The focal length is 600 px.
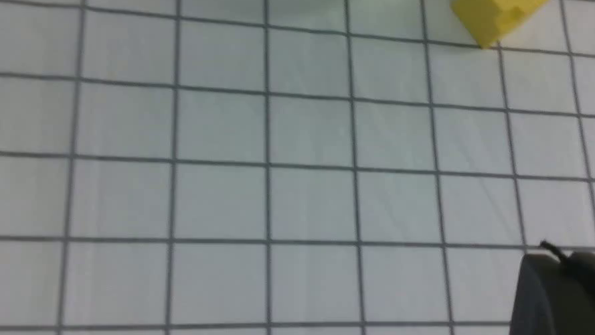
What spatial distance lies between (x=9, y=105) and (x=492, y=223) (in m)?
0.257

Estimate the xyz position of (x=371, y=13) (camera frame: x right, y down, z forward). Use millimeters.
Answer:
(43, -90, 350)

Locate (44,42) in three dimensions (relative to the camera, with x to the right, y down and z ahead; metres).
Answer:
(-0.128, -0.063, 0.312)

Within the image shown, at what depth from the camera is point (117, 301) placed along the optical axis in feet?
0.952

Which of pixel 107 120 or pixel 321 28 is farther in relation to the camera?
pixel 321 28

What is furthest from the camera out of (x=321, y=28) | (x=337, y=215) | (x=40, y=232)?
(x=321, y=28)

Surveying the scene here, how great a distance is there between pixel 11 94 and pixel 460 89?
240 millimetres

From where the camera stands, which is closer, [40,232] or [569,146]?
[40,232]

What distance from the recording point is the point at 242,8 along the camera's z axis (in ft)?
1.103

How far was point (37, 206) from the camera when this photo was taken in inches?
11.61

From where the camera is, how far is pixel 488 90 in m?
0.352

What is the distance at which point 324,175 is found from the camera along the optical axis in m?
0.321

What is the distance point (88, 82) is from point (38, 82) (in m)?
0.023

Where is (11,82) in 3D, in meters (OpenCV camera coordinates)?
(-0.141, -0.042, 0.305)

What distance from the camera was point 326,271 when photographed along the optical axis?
30.9cm

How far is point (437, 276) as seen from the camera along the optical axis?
318 millimetres

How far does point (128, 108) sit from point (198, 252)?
0.082m

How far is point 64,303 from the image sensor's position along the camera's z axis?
0.286 m

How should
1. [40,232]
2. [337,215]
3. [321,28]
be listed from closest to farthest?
[40,232]
[337,215]
[321,28]

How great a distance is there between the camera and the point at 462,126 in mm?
343

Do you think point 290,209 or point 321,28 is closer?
point 290,209

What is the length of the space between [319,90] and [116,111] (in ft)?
0.352

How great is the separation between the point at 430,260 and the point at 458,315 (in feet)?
0.103
